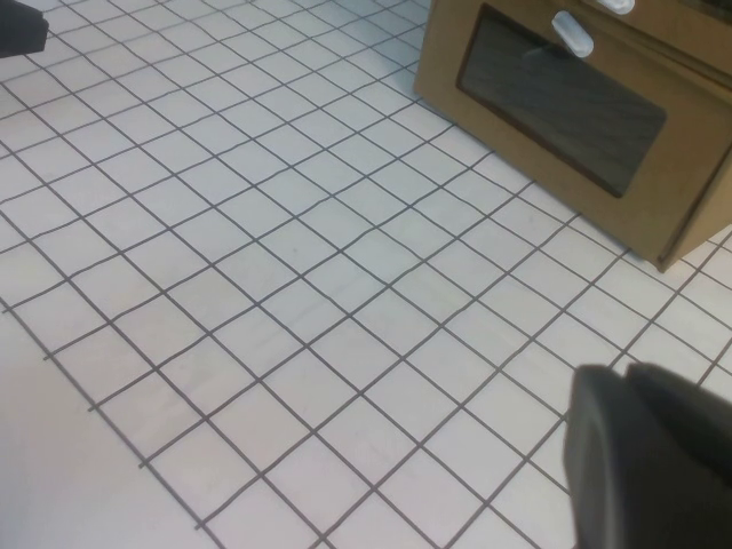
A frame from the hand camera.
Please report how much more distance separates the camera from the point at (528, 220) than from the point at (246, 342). About 115mm
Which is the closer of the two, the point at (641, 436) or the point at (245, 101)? The point at (641, 436)
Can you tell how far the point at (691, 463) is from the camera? About 76mm
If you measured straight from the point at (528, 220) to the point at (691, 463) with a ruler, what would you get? About 493mm
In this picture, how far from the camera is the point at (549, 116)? About 554mm
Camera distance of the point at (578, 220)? About 560mm
